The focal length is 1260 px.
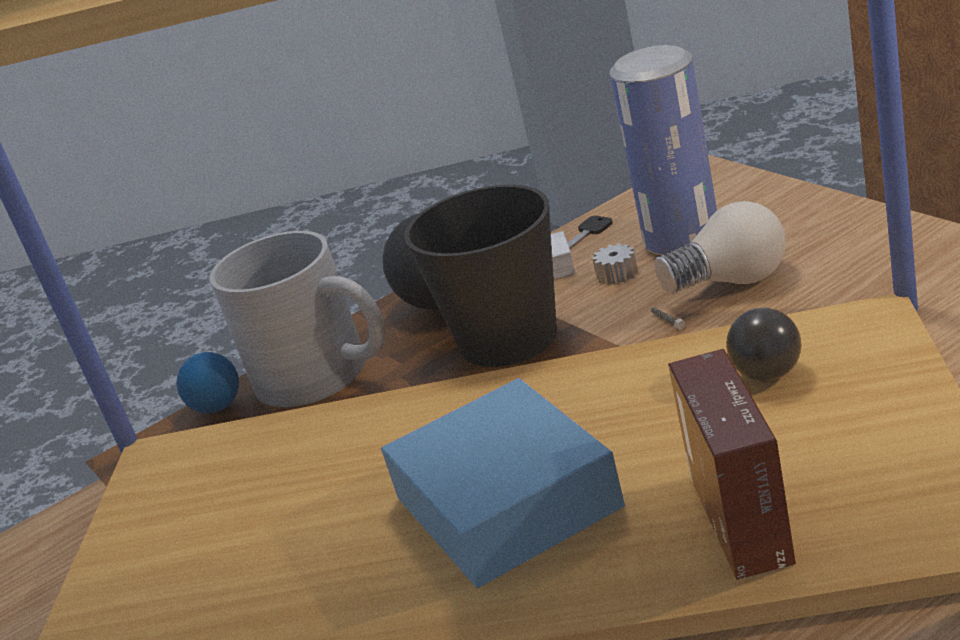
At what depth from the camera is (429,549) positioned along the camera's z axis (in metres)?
0.63

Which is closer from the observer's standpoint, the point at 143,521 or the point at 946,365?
the point at 946,365

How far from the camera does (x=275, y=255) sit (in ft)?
2.73

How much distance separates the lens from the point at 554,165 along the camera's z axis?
113.45 inches

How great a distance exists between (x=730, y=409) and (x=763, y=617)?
9.2cm

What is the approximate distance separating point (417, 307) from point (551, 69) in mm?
2027

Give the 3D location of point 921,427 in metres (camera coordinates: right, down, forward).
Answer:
(0.217, 0.053, 0.619)

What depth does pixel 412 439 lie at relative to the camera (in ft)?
2.14

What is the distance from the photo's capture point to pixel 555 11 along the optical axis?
108.53 inches

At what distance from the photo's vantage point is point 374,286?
294.5cm

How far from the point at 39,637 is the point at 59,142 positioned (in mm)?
2980

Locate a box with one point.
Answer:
(503, 480)

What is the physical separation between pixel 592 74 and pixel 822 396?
2.29 meters

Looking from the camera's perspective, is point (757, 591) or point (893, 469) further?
point (893, 469)

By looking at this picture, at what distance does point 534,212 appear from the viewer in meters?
0.79

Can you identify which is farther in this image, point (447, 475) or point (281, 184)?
point (281, 184)

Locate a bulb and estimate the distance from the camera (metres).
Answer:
[726, 249], 0.770 metres

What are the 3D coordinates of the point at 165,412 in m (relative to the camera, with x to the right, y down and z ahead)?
(-0.668, 0.197, 2.672)

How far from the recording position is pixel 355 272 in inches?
119.44
